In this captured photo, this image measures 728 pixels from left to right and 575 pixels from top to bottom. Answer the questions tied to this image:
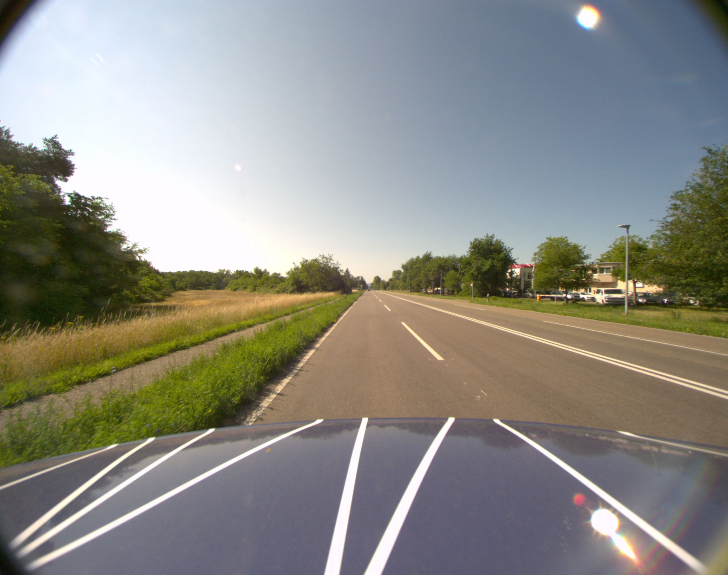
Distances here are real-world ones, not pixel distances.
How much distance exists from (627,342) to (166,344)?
559 inches

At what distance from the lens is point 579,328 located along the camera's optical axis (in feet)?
33.7

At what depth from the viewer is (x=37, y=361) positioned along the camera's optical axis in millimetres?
5211

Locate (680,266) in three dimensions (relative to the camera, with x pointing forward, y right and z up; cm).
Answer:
(1608, 1981, 147)

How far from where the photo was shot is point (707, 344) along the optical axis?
755cm

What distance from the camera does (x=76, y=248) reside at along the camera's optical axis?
65.7ft

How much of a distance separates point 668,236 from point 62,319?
116 feet

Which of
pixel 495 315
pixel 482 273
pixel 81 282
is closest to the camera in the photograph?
pixel 495 315

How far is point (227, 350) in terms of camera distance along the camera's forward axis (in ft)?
20.8

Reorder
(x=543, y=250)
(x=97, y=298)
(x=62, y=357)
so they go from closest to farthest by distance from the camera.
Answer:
1. (x=62, y=357)
2. (x=97, y=298)
3. (x=543, y=250)

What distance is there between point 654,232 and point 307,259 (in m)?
61.6

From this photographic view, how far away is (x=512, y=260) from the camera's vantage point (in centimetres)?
4095

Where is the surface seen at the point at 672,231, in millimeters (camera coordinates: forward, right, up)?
(15537, 18641, 3590)

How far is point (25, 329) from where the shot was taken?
41.9ft

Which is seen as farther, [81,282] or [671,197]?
[81,282]

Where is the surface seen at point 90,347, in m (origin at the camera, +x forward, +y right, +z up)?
(6.21, -6.68, -1.38)

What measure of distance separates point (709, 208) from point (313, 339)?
21.8 m

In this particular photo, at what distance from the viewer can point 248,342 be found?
7.53 metres

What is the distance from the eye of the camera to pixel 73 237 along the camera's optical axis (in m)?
20.6

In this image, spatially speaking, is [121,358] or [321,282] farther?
[321,282]

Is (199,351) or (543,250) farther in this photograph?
(543,250)

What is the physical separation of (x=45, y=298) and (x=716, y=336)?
2934 cm

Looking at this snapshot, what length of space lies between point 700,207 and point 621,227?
5296mm
